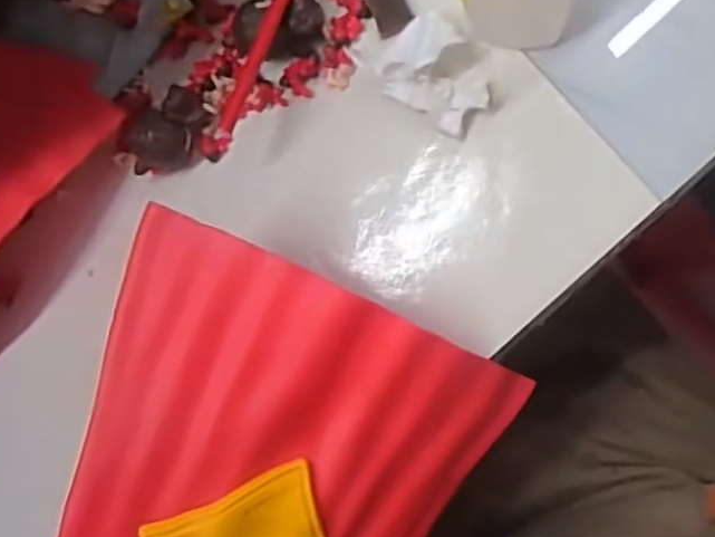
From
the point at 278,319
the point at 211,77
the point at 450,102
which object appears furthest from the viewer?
the point at 211,77

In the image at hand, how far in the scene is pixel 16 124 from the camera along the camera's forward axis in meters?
0.38

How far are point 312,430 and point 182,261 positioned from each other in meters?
0.09

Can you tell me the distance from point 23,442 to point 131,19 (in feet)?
0.70

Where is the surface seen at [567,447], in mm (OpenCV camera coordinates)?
(140, 119, 448)

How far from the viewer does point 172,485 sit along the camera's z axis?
296 millimetres

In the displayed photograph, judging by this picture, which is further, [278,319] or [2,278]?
[2,278]

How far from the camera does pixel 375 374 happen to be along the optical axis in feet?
0.97

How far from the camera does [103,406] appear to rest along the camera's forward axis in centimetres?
28.8

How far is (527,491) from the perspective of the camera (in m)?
0.44

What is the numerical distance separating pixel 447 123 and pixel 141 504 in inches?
8.02

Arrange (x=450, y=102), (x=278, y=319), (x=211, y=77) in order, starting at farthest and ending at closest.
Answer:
(x=211, y=77)
(x=450, y=102)
(x=278, y=319)

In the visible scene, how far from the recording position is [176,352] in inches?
11.57

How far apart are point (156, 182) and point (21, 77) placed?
9.1cm

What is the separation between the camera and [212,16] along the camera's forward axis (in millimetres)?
360

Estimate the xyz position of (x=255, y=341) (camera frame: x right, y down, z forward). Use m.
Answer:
(-0.039, 0.030, 0.293)

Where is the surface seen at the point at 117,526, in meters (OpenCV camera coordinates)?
(-0.092, 0.103, 0.292)

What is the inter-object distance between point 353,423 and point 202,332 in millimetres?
71

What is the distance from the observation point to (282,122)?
35.1cm

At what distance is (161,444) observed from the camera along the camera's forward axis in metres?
0.29

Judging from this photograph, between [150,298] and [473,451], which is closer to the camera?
[150,298]

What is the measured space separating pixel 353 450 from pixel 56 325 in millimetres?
169

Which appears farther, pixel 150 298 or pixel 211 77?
pixel 211 77
